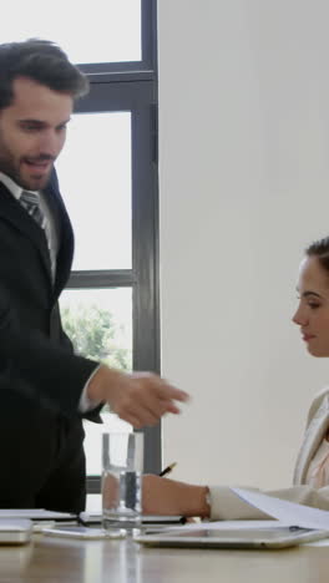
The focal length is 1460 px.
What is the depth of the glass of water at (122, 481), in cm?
205.9
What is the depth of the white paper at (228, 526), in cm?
195.4
